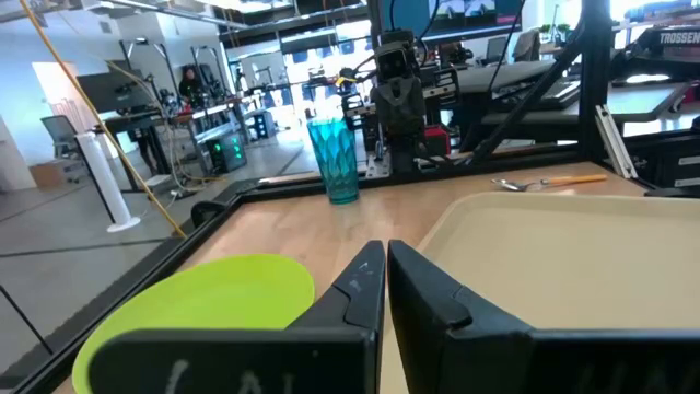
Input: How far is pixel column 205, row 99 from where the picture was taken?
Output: 4715 mm
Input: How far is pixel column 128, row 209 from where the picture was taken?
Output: 3783 mm
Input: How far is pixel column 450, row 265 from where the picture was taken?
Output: 427 mm
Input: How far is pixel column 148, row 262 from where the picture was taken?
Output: 2558 mm
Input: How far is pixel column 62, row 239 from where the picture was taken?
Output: 3309 mm
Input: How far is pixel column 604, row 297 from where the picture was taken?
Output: 330 mm
